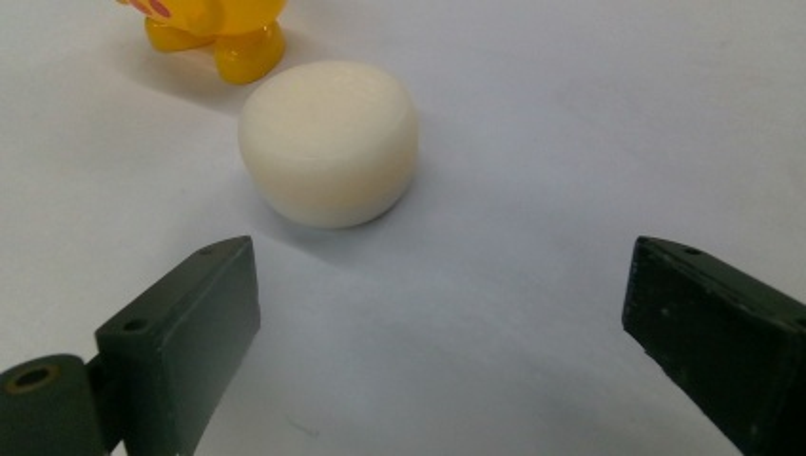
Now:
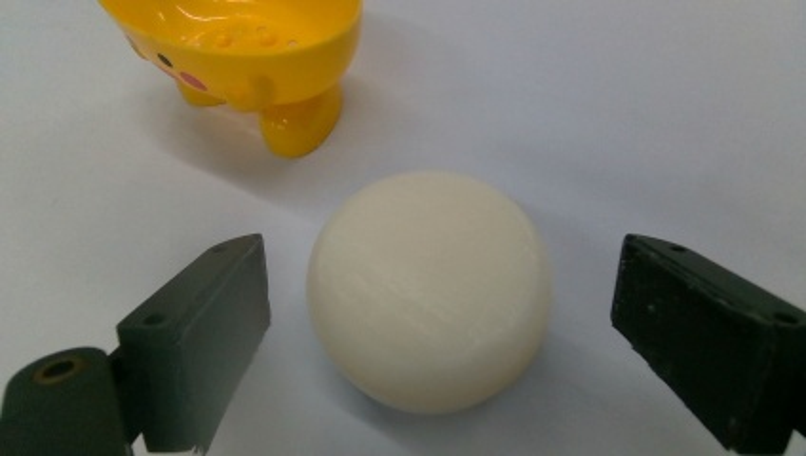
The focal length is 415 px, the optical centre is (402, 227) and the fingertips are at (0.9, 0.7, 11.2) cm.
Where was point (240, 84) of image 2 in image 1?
[197, 7]
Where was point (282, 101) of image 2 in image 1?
[231, 31]
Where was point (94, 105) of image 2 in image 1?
[72, 50]
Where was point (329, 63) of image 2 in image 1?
out of view
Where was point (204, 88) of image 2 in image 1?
[167, 13]
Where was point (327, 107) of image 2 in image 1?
[271, 48]
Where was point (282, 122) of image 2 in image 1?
[232, 54]
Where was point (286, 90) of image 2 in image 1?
[233, 15]
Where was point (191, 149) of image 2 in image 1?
[155, 79]
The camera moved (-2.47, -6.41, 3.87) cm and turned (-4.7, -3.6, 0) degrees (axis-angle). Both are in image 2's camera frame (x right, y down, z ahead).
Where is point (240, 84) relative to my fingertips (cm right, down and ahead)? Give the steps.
Match in image 1: (197, 7)
Lens distortion: small
Corrected for the turn = (197, 7) rotated by (4.7, 3.6, 0) degrees = (220, -31)
Parallax in y = -31 - 84 = -115 px
Pixels from centre = -31 - 227 = -258 px
Depth = (focal length · move down - pixels from centre · move ahead) / parallax = (415 · (-6.41) - (-258) · 3.87) / (-115) = (-2660.15 - (-998.46)) / (-115) = -1661.69 / (-115) = 14.4 cm
Right of the camera = (x - centre x) · depth / focal length = (240 - 402) · 14.4 / 415 = -5.6 cm
Down from the camera = (y - centre y) · depth / focal length = (84 - 227) · 14.4 / 415 = -5.0 cm
From the fingertips = (right, down, depth) - fingertips = (-5.6, -5.0, 14.4) - (0.9, 0.7, 11.2) = (-6.5, -5.7, 3.2) cm
Is that point where the fingertips would close? no
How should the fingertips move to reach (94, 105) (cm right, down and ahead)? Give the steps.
Match in image 1: (72, 50)
Lens distortion: small
Corrected for the turn = (72, 50) rotated by (4.7, 3.6, 0) degrees = (101, 18)
Parallax in y = 18 - 105 = -87 px
Pixels from centre = 18 - 227 = -209 px
Depth = (focal length · move down - pixels from centre · move ahead) / parallax = (415 · (-6.41) - (-209) · 3.87) / (-87) = (-2660.15 - (-808.83)) / (-87) = -1851.32 / (-87) = 21.3 cm
Right of the camera ≈ -16.0 cm
Down from the camera ≈ -6.4 cm
From the fingertips = (right, down, depth) - fingertips = (-16.0, -6.4, 21.3) - (0.9, 0.7, 11.2) = (-16.9, -7.1, 10.1) cm
Is that point where the fingertips would close? no
